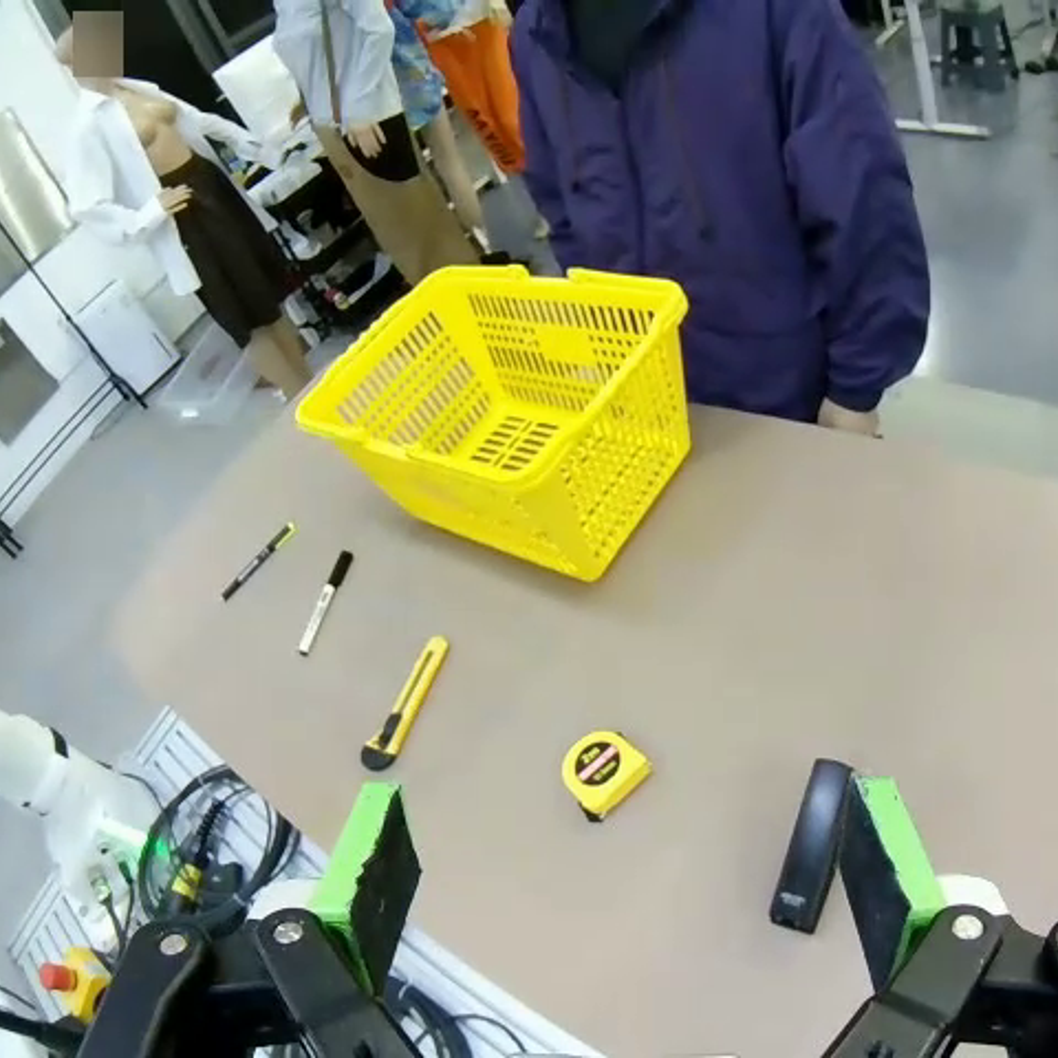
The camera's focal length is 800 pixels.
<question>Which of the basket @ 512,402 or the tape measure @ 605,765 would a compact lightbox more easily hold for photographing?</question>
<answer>The tape measure.</answer>
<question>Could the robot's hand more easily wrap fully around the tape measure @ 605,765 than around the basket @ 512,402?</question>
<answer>Yes.</answer>
